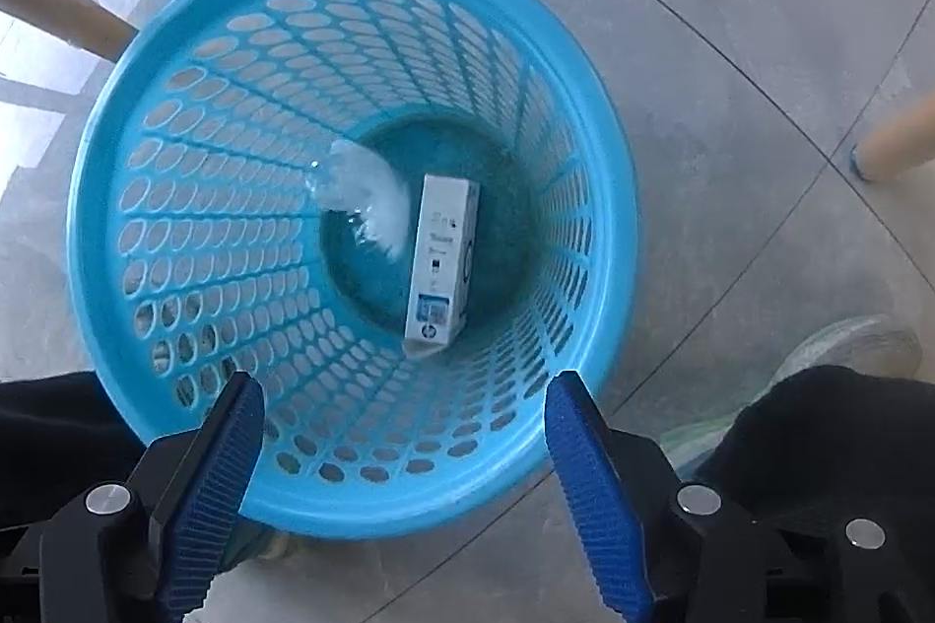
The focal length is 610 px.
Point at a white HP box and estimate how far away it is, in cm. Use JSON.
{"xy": [443, 263], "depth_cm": 41.2}
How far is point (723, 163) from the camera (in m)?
0.431
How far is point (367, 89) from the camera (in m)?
0.419
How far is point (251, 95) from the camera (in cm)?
35.2
